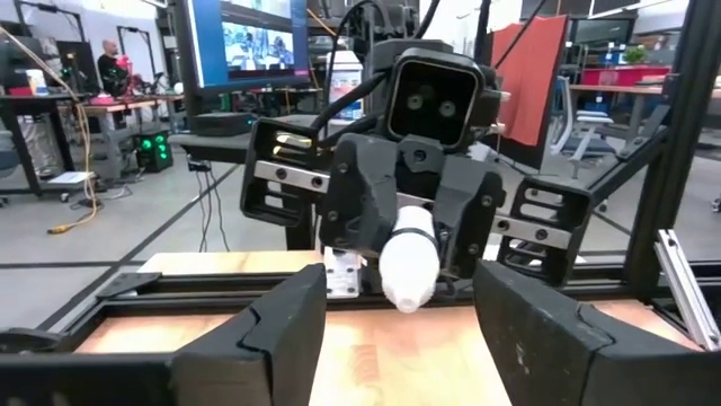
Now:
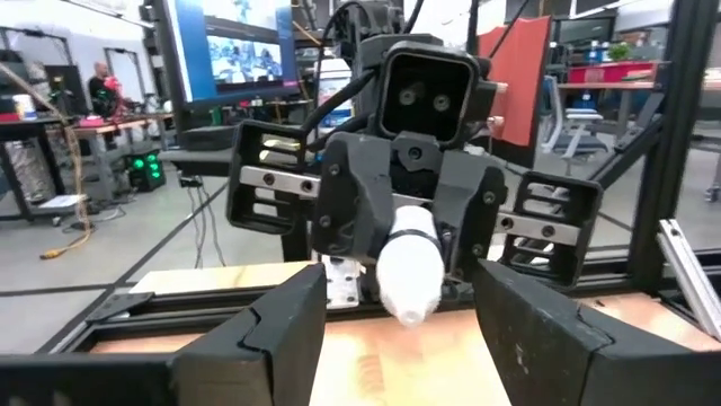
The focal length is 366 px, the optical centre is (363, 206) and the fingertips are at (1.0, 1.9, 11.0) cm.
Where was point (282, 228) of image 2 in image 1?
[290, 220]
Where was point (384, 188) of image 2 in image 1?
[389, 188]
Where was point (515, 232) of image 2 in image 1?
[510, 234]
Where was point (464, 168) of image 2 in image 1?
[465, 172]
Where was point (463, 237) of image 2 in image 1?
[460, 237]
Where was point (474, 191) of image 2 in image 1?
[473, 194]
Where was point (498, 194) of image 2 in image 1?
[495, 198]
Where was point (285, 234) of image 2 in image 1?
[292, 226]
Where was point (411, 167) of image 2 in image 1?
[415, 168]
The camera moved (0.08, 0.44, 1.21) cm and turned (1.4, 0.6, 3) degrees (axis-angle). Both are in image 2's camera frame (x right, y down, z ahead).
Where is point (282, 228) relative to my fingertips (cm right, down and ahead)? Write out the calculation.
In image 1: (290, 220)
Lens distortion: small
With the camera's turn undone = (290, 220) rotated by (-1.4, -0.6, -3) degrees = (287, 233)
Parallax in x = 287 - 282 = 5 px, too small to triangulate
Estimated depth ≈ 20.2 cm
Right of the camera = (x - centre x) · depth / focal length = (282 - 363) · 20.2 / 366 = -4.5 cm
Down from the camera = (y - centre y) · depth / focal length = (228 - 206) · 20.2 / 366 = 1.2 cm
From the fingertips = (right, down, depth) - fingertips = (-4.5, 1.2, 20.2) - (1.0, 1.9, 11.0) = (-5.5, -0.7, 9.2) cm
Would the fingertips close on that exact spot? no
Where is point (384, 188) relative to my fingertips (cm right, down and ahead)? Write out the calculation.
In image 1: (389, 188)
Lens distortion: small
With the camera's turn undone = (389, 188) rotated by (-1.4, -0.6, -3) degrees = (384, 196)
Parallax in y = 196 - 188 = 8 px, too small to triangulate
Estimated depth ≈ 14.3 cm
Right of the camera = (x - centre x) · depth / focal length = (384 - 363) · 14.3 / 366 = 0.8 cm
Down from the camera = (y - centre y) · depth / focal length = (188 - 206) · 14.3 / 366 = -0.7 cm
From the fingertips = (right, down, depth) - fingertips = (0.8, -0.7, 14.3) - (1.0, 1.9, 11.0) = (-0.2, -2.6, 3.3) cm
Would the fingertips close on that exact spot? no
